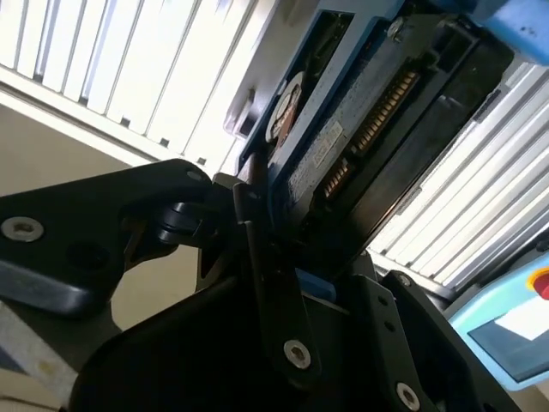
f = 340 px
Of point [510, 336] and the disk at pixel [343, 129], the one sitting further away is point [510, 336].
The disk at pixel [343, 129] and point [268, 76] are 21.5 centimetres apart.
The segment joining point [23, 63] and point [484, 203] has a length of 47.8 centimetres.
The range from the camera to point [484, 203] is 37.4 centimetres.
The picture puts point [17, 187] at a depth of 36.3 centimetres.
Between point [134, 233] and point [268, 76], the object deeper in the scene is point [268, 76].
Between point [23, 63] and point [290, 289], the nearer to the camera turns out to be point [290, 289].
Measured point to point, point [134, 233] and point [290, 289] are 4.3 centimetres apart.
